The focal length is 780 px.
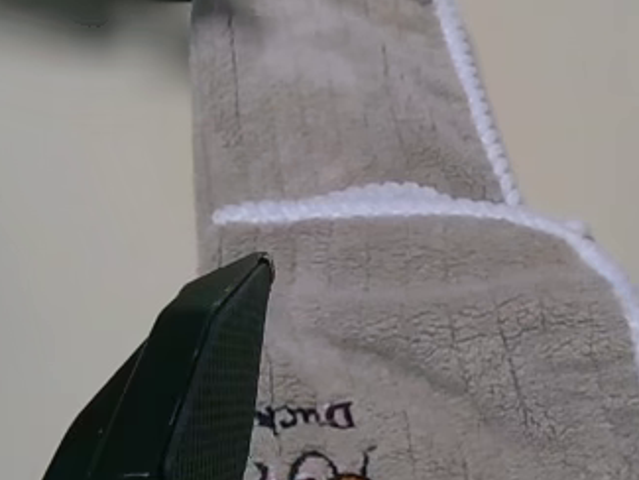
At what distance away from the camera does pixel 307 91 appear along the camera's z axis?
0.318 m

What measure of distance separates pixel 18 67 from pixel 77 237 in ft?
0.303

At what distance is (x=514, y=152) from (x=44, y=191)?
0.183 meters

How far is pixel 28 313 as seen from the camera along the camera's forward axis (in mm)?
286

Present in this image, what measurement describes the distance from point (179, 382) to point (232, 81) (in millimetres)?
247

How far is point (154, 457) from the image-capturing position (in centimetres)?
8.4

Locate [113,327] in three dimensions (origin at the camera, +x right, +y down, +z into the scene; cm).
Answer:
(-7.1, 3.1, 28.3)

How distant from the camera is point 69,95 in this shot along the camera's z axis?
337 mm

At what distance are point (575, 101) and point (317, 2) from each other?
122 mm

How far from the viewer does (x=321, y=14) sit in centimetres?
34.4

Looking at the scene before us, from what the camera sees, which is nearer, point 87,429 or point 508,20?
point 87,429

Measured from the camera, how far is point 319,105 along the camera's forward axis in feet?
1.025

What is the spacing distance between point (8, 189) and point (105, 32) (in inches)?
3.38

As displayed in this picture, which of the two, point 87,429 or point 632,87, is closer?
point 87,429

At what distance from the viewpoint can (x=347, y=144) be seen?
299 mm

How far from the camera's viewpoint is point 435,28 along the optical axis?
13.27 inches

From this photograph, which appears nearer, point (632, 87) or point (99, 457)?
point (99, 457)

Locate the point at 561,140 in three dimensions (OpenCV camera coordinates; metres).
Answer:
(0.097, -0.040, 0.301)

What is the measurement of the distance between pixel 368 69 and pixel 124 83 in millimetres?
103

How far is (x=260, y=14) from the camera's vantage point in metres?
0.346

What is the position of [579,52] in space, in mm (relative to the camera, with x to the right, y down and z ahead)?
(112, -82, 324)
